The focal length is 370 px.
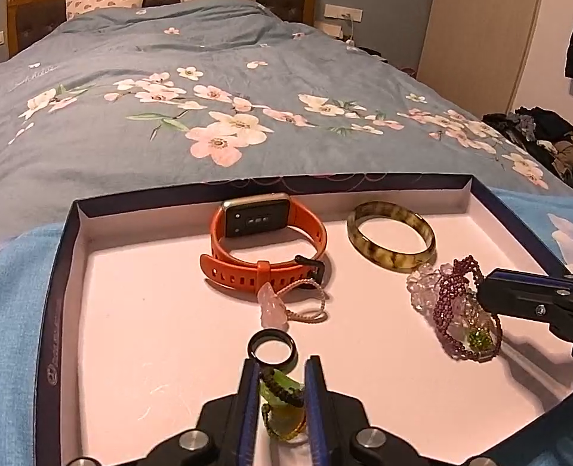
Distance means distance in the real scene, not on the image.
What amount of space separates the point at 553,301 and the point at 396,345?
8.3 centimetres

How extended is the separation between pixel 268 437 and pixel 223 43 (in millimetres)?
1495

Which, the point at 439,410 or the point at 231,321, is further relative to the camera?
the point at 231,321

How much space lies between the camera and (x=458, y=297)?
17.7cm

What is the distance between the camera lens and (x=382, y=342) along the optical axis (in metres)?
0.18

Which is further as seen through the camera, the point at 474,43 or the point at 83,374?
the point at 474,43

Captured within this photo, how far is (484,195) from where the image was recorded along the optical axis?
27.0 centimetres

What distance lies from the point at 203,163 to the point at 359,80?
733 millimetres

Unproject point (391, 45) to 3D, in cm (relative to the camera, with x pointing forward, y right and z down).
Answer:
(226.2, 72.8, -132.4)

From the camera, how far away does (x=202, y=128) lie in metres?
0.47

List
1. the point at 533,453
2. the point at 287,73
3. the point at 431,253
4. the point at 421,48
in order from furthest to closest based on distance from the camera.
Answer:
the point at 421,48 > the point at 287,73 > the point at 431,253 > the point at 533,453

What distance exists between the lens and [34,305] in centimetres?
16.2

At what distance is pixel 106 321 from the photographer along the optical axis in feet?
0.54

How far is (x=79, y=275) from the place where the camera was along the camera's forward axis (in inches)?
7.03

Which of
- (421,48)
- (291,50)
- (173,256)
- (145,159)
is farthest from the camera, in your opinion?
(421,48)

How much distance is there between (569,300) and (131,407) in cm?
19.5

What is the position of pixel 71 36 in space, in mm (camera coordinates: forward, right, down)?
(1247, -924, -896)

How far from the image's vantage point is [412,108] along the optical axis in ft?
2.85

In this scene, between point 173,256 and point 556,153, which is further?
point 556,153

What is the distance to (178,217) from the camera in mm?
217

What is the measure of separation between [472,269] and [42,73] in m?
1.02

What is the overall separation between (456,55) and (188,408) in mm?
2507

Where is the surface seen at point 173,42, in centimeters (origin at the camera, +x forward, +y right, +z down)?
(110.6, -37.8, -66.5)
